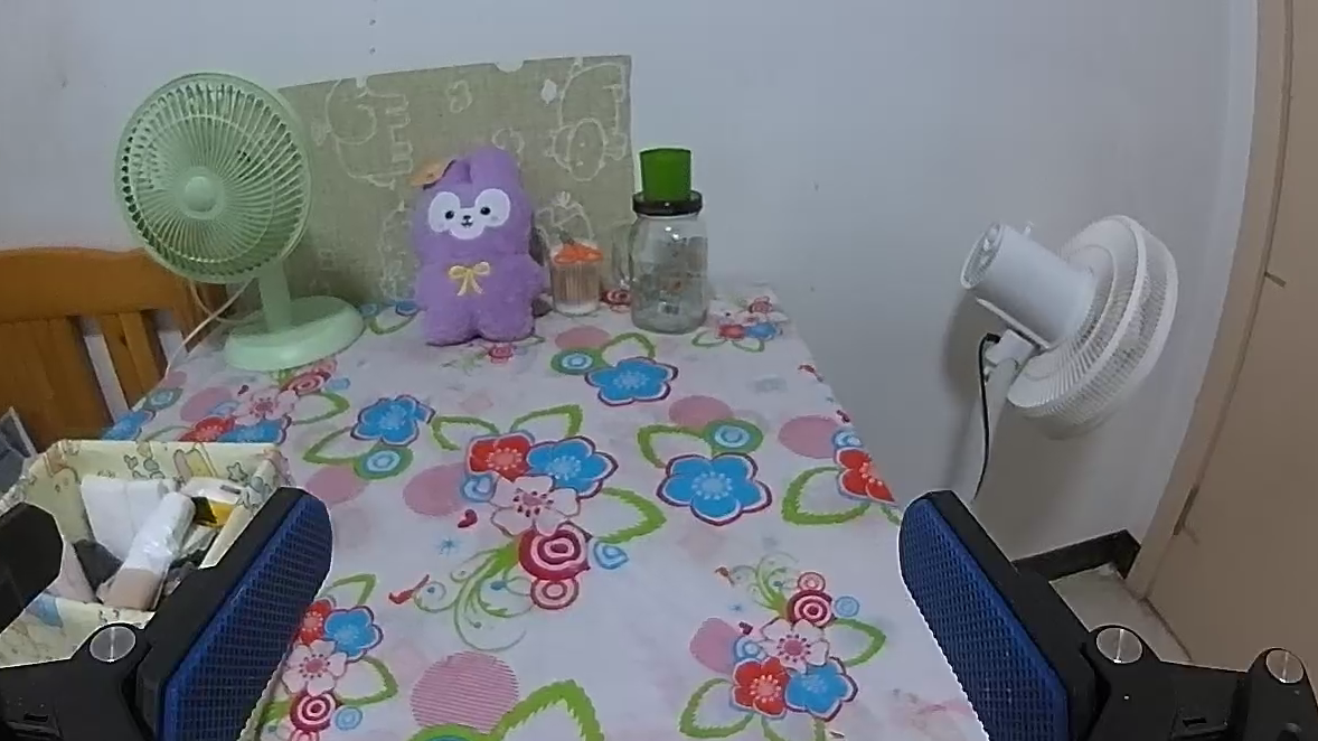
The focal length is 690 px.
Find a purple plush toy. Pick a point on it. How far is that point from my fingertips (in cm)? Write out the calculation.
Where the fingertips would meet: pixel (618, 489), depth: about 12.9 cm
Purple plush toy: pixel (479, 282), depth: about 70.5 cm
Ahead = object depth - fingertip depth = 70.5 - 12.9 = 57.6 cm
Right of the fingertips: about -13.9 cm
Down from the fingertips: about -5.4 cm
Total distance = sqrt(ahead^2 + right^2 + down^2) = sqrt(57.6^2 + (-13.9)^2 + (-5.4)^2) = 59.5 cm
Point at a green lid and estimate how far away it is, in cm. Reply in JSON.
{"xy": [665, 166], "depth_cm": 67.0}
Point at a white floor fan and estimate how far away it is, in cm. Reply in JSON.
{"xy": [1088, 312], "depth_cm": 66.9}
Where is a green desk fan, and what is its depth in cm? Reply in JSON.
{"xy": [212, 160], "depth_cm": 55.8}
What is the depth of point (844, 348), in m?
0.90
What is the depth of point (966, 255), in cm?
86.2
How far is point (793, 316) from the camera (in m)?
0.88
